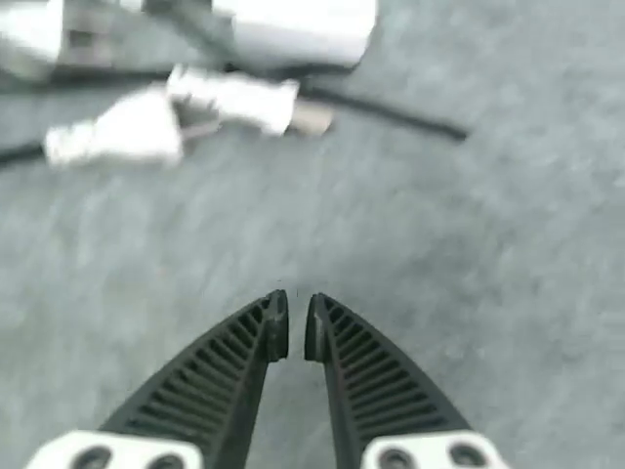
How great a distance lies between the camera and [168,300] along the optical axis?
145mm

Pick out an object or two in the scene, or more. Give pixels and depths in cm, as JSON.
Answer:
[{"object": "socket", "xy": [292, 24], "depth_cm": 15.5}]

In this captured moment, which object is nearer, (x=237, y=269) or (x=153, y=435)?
(x=153, y=435)

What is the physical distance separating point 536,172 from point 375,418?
14.7 cm

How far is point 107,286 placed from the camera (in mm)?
142

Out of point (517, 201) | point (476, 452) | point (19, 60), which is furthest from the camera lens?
point (517, 201)

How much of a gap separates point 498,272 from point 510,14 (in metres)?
0.120

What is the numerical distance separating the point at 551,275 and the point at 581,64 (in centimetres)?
10.3

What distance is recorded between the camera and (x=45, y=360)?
0.438 ft

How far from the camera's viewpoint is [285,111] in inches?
6.11

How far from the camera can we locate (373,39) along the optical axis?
0.184 meters

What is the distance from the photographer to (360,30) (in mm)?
159

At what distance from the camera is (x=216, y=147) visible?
0.524 ft

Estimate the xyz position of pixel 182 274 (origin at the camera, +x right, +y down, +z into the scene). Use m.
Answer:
(-0.042, 0.014, 0.147)

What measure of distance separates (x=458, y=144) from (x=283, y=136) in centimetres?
7.2

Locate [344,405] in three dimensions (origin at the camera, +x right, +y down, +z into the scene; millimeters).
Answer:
(7, 34, 85)

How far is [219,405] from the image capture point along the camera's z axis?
0.287ft

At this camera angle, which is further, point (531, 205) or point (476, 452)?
point (531, 205)
